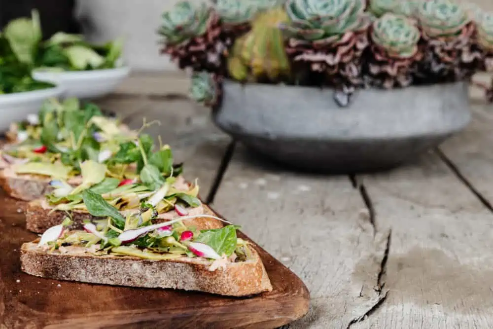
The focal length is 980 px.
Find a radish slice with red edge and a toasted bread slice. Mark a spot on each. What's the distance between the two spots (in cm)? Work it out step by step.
Radish slice with red edge: pixel (151, 228), depth ≈ 60.3 cm
Toasted bread slice: pixel (147, 272), depth ≈ 59.2 cm
Offset across the image ≈ 2.5 cm
Depth offset = 60.3 − 59.2 = 1.1 cm
Distance = √(offset across the image² + depth offset²) = √(2.5² + 1.1²) = 2.7 cm
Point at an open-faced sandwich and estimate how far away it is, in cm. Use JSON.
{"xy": [147, 252], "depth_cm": 59.6}
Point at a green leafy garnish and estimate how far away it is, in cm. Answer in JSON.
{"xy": [220, 239], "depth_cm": 60.1}
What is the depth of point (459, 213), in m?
0.812
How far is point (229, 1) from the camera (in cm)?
88.7
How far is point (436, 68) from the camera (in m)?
0.849
